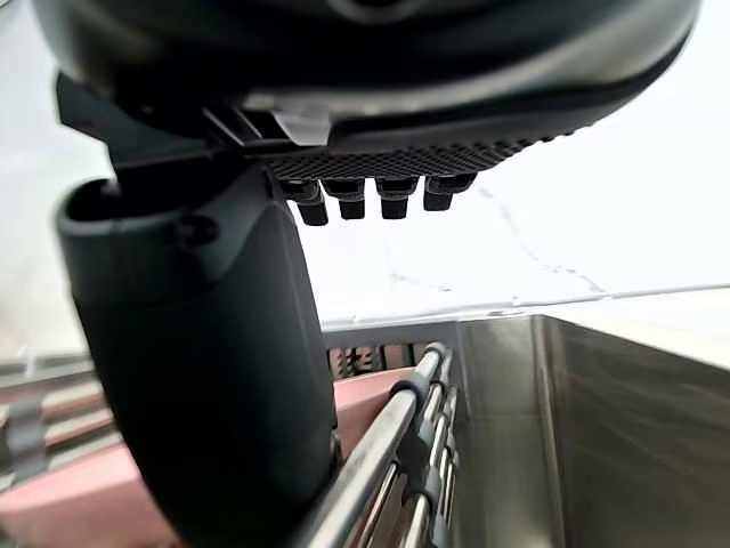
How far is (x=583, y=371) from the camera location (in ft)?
0.64

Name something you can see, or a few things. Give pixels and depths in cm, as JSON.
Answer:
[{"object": "rack bar", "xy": [376, 458], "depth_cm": 7.6}, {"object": "pink plate", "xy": [69, 502], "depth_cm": 14.5}]

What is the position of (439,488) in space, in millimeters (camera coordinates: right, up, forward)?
(28, -85, 141)

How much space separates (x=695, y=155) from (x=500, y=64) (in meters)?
0.47

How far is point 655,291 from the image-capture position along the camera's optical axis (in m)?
0.37

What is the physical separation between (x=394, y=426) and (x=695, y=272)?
0.43 m

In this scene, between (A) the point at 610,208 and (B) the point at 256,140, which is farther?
(A) the point at 610,208

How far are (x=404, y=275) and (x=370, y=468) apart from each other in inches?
14.91

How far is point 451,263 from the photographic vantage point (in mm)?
431

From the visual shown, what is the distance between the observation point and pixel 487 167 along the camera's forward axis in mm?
89

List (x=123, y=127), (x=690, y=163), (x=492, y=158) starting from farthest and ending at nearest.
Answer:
(x=690, y=163) → (x=492, y=158) → (x=123, y=127)

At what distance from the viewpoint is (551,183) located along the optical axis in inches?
15.99

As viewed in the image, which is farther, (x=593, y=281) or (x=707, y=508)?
(x=593, y=281)

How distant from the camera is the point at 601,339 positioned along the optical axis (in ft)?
0.54

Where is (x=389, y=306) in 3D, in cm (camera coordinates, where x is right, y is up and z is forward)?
(2.4, -3.5, 45.0)

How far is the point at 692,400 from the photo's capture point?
12.8cm

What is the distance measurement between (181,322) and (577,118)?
0.08m

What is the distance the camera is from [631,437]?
0.17 metres
